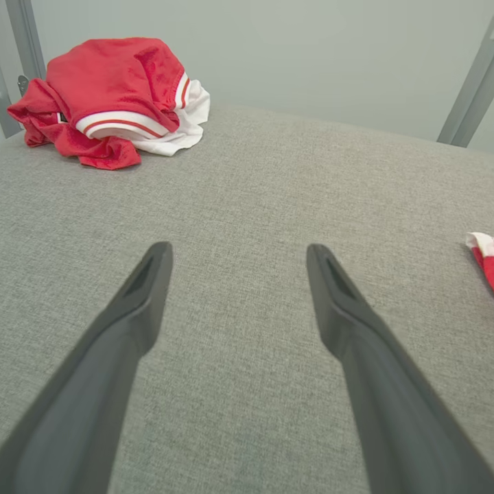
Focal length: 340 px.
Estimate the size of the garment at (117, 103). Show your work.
Actual span ≈ 21.6 cm
Edge pixels: (8, 108), (209, 99)
Span in pixels = √((209 − 8)² + (108 − 99)²) = 201 px
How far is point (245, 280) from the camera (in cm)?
22.1
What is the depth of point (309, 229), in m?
0.259
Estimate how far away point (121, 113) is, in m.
0.296
